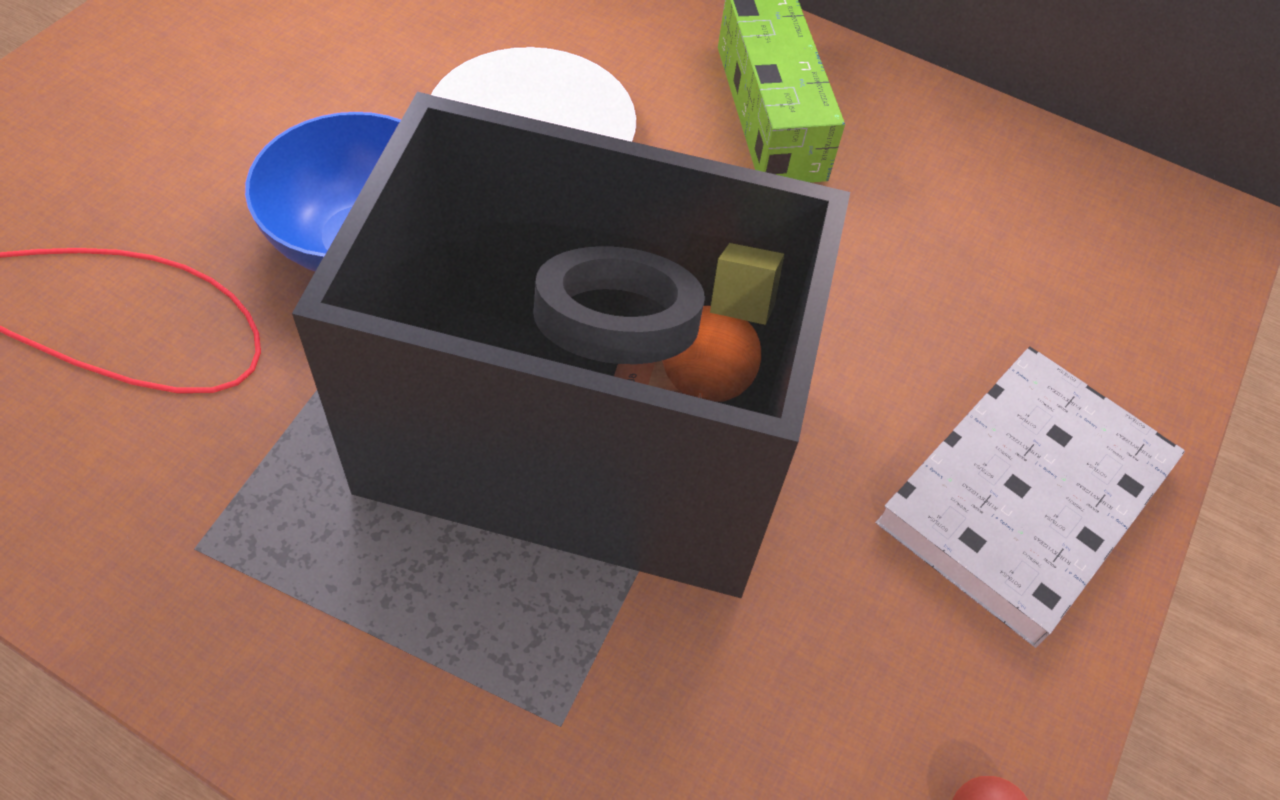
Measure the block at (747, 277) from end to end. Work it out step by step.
Physical size ≈ 4.8 cm
Opposite edges: (739, 318), (753, 248)
Size in pixels = √((753 − 739)² + (318 − 248)²) = 71 px
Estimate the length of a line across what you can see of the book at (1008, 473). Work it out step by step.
Physical size ≈ 14.3 cm
Opposite edges: (952, 431), (1111, 550)
Size in pixels = √((1111 − 952)² + (550 − 431)²) = 199 px
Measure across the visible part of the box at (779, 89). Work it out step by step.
Physical size ≈ 9.3 cm
Opposite edges: (735, 103), (826, 75)
Size in pixels = √((826 − 735)² + (103 − 75)²) = 95 px
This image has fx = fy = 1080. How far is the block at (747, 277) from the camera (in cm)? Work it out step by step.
Depth = focal length × physical size ÷ size in pixels = 1080 × 4.8 ÷ 71 = 73.0 cm
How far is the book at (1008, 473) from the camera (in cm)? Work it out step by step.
Depth = focal length × physical size ÷ size in pixels = 1080 × 14.3 ÷ 199 = 77.6 cm
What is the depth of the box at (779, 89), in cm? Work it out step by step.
Depth = focal length × physical size ÷ size in pixels = 1080 × 9.3 ÷ 95 = 105.7 cm
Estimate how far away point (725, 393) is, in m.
0.737
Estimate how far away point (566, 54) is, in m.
1.065
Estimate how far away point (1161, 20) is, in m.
0.976
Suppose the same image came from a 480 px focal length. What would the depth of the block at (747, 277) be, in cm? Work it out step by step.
Depth = focal length × physical size ÷ size in pixels = 480 × 4.8 ÷ 71 = 32.5 cm
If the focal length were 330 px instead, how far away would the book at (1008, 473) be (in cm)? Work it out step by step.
Depth = focal length × physical size ÷ size in pixels = 330 × 14.3 ÷ 199 = 23.7 cm
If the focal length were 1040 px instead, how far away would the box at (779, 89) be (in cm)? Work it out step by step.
Depth = focal length × physical size ÷ size in pixels = 1040 × 9.3 ÷ 95 = 101.8 cm
